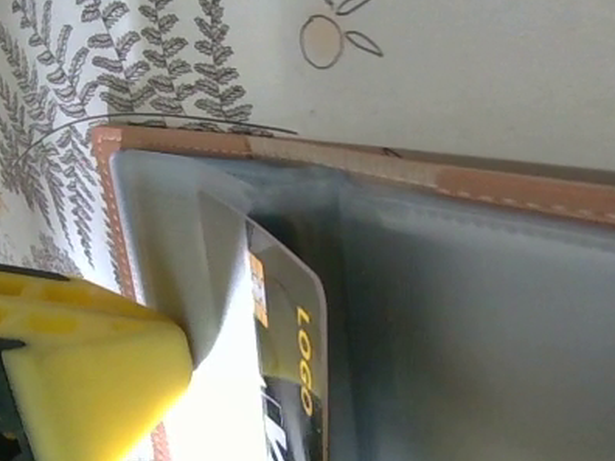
How far is the spot at 123,419 from me, looking through this camera? -> 12.0 centimeters
How far is the spot at 519,93 from me, looking through this camera? -> 7.3 centimeters
How far is the spot at 614,90 from me, looking through this camera? -> 6.5 centimeters
How far is the spot at 451,199 from me, looking through this camera? -> 8.5 centimeters
How far is the spot at 446,129 from me, looking through this camera? -> 8.2 centimeters
How far is the spot at 24,235 from me, looking through this camera? -> 22.8 centimeters
Give me the range from the camera to the spot at 410,419. -> 9.9 centimeters
